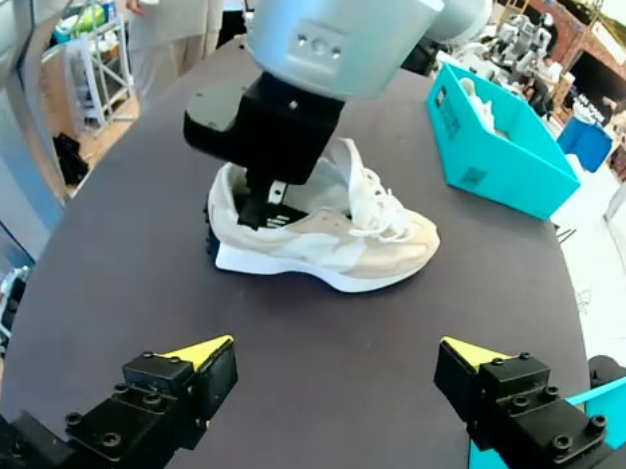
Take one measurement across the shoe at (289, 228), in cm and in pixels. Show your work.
Actual size ~ 21.0 cm
Opposite edges: (220, 244), (401, 205)
Apparent size = sqrt((401 - 220)**2 + (244 - 205)**2) = 185 px
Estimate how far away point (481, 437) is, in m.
0.06
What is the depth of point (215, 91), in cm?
18.6
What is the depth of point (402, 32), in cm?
10.8
